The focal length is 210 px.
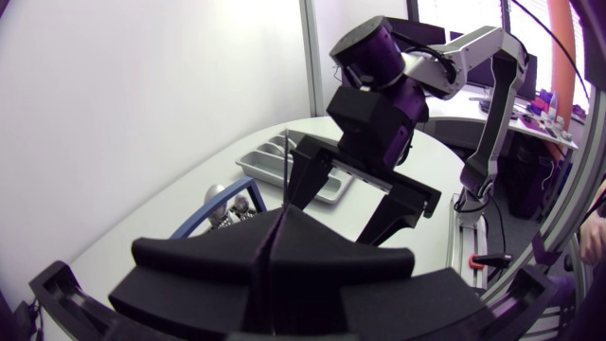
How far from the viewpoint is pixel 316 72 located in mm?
1033

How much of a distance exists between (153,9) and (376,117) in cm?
80.3

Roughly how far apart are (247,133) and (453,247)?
0.967m

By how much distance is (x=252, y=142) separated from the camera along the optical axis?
0.943m

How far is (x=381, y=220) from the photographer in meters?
0.153

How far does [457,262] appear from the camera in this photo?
0.931ft

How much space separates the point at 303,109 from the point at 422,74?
1302 millimetres

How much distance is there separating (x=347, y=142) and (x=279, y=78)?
1.086 metres

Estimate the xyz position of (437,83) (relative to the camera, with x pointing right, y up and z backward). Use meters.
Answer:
(0.155, 0.076, -0.185)

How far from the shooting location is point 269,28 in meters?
1.023

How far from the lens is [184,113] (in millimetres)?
734

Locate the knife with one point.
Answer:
(287, 163)

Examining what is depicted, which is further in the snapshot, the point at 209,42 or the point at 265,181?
the point at 209,42

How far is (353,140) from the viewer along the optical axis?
0.622ft

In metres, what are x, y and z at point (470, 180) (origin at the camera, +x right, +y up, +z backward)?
(0.366, -0.054, -0.334)

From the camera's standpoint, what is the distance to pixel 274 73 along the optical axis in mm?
1132

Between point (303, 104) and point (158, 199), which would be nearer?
point (158, 199)

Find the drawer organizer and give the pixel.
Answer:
(260, 163)

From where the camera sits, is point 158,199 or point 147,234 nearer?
point 147,234
